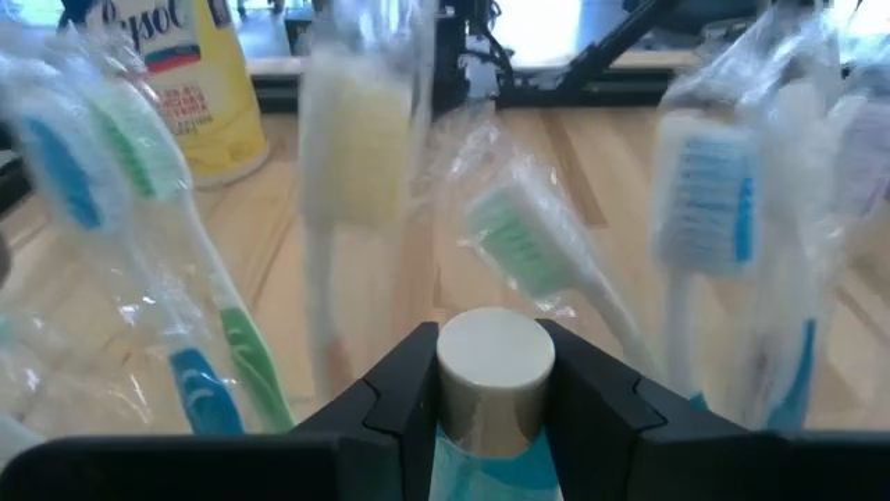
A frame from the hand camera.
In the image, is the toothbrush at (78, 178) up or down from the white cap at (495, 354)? Up.
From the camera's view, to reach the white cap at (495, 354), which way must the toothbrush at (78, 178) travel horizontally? Right.
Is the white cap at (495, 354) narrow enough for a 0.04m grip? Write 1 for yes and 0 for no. 1
